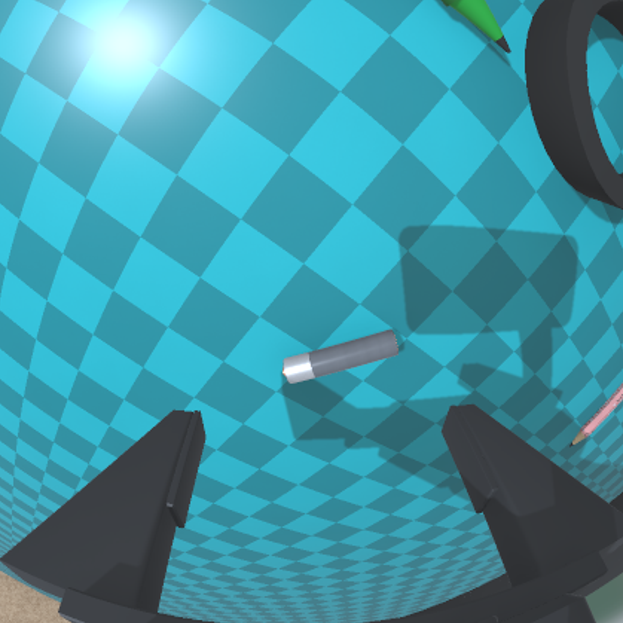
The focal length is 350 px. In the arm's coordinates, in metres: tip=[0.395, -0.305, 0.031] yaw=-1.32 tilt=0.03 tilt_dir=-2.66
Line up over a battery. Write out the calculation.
Battery: pixel (341, 357)
Spot straight below the gripper: (316, 330)
Offset right in the picture ≈ 0.009 m
Offset up in the picture ≈ -0.006 m
Picture right, in the arm's axes = (cos(yaw), sin(yaw)) = (cos(-1.32), sin(-1.32)) = (0.248, -0.969)
Picture up, in the arm's axes = (-sin(yaw), cos(yaw)) = (0.969, 0.248)
Move = offset right × picture right + offset up × picture up = 0.009 × (0.248, -0.969) + (-0.006) × (0.969, 0.248) = (-0.004, -0.010) m
Target = tip + move = (0.395, -0.305) + (-0.004, -0.010) = (0.391, -0.315) m
Length of the move = √((-0.004)² + (-0.010)²) = 0.011 m
Lined up before moving (within 0.02 m)? 0.011 < 0.02, so yes
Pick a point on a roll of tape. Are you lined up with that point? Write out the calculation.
Roll of tape: pixel (570, 97)
Spot straight below the gripper: (316, 330)
Offset right in the picture ≈ 0.077 m
Offset up in the picture ≈ 0.095 m
Picture right, in the arm's axes = (cos(yaw), sin(yaw)) = (cos(-1.32), sin(-1.32)) = (0.248, -0.969)
Picture up, in the arm's axes = (-sin(yaw), cos(yaw)) = (0.969, 0.248)
Move = offset right × picture right + offset up × picture up = 0.077 × (0.248, -0.969) + 0.095 × (0.969, 0.248) = (0.111, -0.051) m
Target = tip + move = (0.395, -0.305) + (0.111, -0.051) = (0.506, -0.356) m
Length of the move = √(0.111² + (-0.051)²) = 0.122 m
Lined up (within 0.02 m)? 0.122 ≥ 0.02, so no
